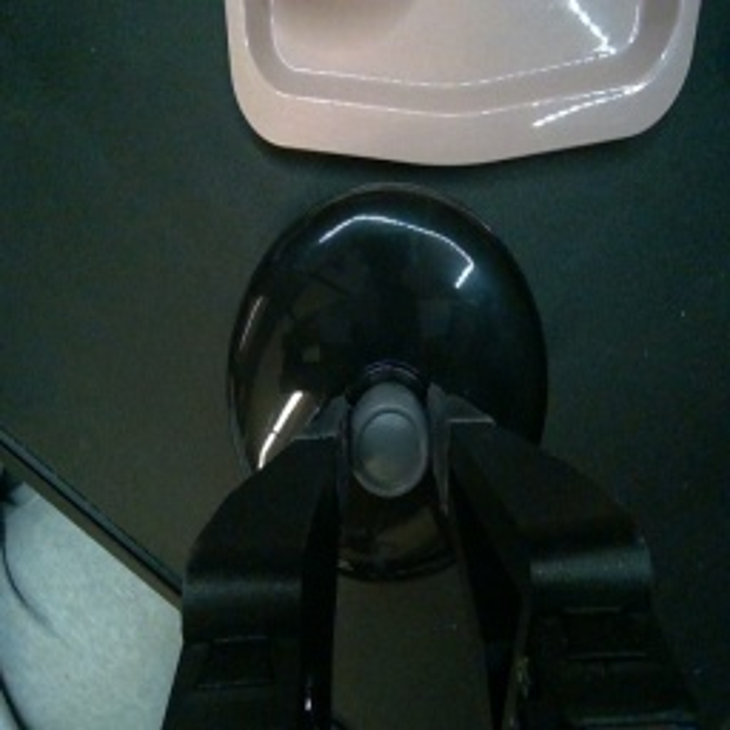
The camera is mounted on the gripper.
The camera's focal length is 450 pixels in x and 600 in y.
Between the spot at x=631, y=494 and the spot at x=668, y=138, the nearer to the camera turns out to be the spot at x=668, y=138.
From the lens, the spot at x=631, y=58 is about 15.4 centimeters away.
The spot at x=637, y=166 is at a depth of 16.8 centimeters.
By my estimate, the spot at x=563, y=92 is 15.6 centimeters from the camera.
Between the spot at x=392, y=101 and the spot at x=203, y=432, the one lying at greater depth is the spot at x=203, y=432.
Measured point to point, the spot at x=631, y=58 and the spot at x=637, y=166 are 2.9 centimeters apart.
